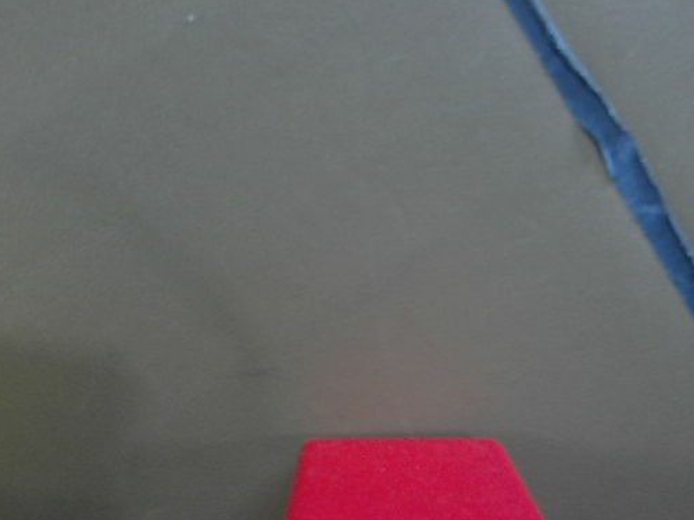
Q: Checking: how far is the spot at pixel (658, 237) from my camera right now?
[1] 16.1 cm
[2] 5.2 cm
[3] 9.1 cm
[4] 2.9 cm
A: 1
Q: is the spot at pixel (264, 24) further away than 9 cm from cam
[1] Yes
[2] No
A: 1
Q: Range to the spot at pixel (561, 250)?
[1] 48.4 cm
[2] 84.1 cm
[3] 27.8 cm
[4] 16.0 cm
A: 4
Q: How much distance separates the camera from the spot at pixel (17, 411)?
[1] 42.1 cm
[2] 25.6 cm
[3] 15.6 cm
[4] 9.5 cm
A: 3
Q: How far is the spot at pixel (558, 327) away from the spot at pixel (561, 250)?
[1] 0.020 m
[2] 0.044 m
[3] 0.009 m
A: 1
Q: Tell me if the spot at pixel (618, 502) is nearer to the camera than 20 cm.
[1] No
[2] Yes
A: 2
